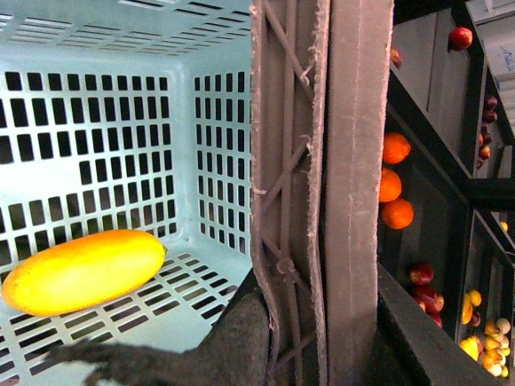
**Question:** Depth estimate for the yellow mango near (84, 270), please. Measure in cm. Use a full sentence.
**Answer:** The camera is separated from the yellow mango near (84, 270) by 28.2 cm.

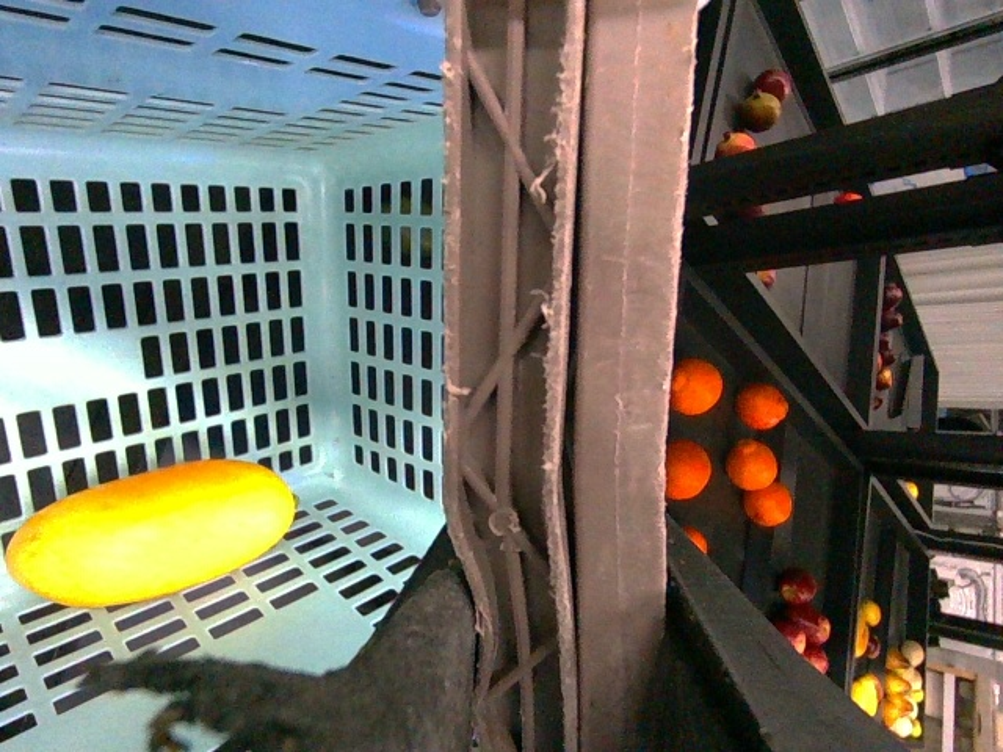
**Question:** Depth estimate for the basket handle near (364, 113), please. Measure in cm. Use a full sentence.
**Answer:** The camera is separated from the basket handle near (364, 113) by 26.2 cm.

